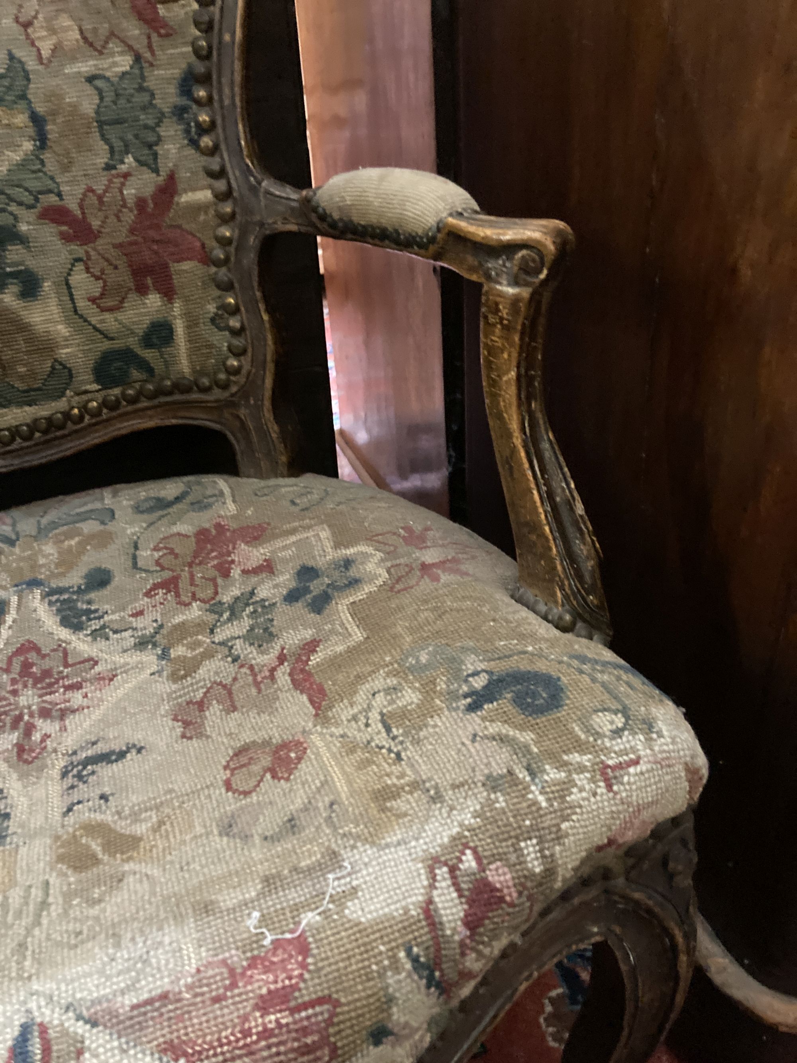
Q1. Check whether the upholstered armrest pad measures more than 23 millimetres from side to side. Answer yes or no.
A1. Yes

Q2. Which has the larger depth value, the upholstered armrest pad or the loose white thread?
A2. The upholstered armrest pad

